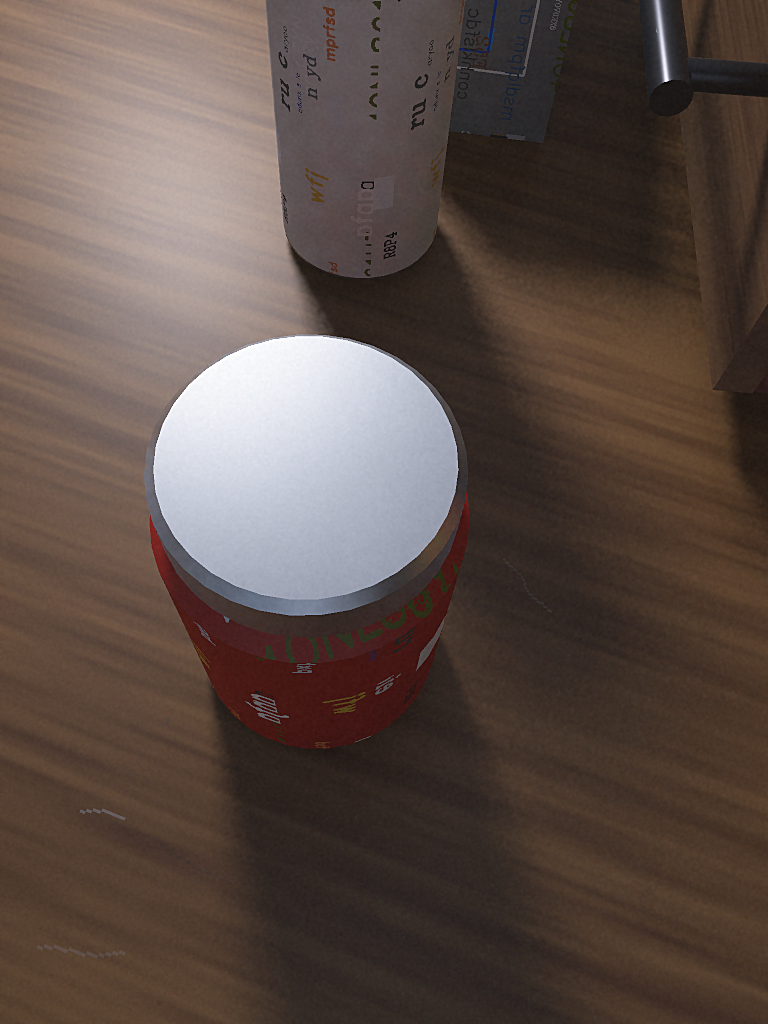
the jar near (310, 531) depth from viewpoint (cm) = 15.1
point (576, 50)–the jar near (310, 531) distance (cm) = 29.7
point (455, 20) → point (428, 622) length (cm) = 15.9
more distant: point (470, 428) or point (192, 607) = point (470, 428)
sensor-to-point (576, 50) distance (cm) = 36.1
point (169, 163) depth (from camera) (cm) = 32.3
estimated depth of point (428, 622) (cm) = 17.2
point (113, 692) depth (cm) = 23.6
